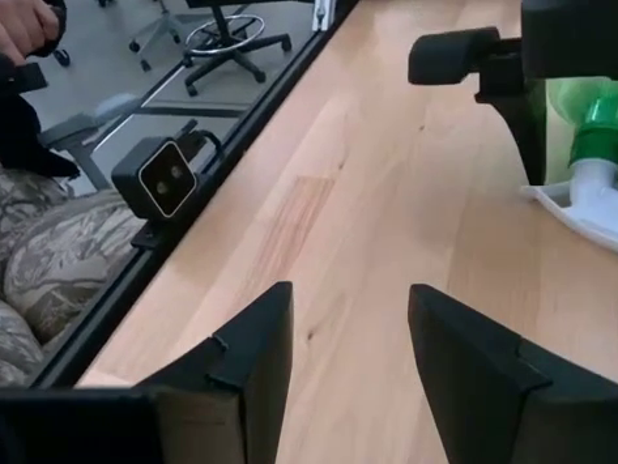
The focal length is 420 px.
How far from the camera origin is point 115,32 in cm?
265.2

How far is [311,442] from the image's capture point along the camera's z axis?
0.190 metres

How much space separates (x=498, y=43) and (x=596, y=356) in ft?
0.548

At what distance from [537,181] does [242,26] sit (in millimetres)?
2088

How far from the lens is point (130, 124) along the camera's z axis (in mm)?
1865

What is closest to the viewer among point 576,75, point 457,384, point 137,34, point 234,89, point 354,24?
point 457,384

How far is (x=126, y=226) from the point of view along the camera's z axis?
0.567m

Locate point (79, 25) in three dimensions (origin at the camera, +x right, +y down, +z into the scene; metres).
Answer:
(-1.549, -1.392, 2.876)

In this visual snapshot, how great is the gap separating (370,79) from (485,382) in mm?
378

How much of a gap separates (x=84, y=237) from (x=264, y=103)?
337mm

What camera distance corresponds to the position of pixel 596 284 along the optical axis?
8.42 inches

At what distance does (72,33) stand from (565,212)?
3.326 m

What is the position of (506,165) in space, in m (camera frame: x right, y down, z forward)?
(0.135, -0.045, 0.286)

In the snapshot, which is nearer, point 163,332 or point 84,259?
point 163,332

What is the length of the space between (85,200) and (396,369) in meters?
0.596

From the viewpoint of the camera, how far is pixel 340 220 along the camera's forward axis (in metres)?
0.282

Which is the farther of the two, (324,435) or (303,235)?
(303,235)

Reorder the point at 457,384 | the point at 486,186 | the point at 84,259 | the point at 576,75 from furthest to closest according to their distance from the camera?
the point at 84,259, the point at 486,186, the point at 576,75, the point at 457,384

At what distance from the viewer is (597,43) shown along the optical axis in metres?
0.152

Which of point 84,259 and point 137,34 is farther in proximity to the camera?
point 137,34

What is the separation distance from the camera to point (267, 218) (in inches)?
11.73

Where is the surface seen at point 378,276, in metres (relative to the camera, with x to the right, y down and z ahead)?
(0.040, 0.026, 0.245)

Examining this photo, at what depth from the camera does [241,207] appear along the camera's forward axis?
12.31 inches
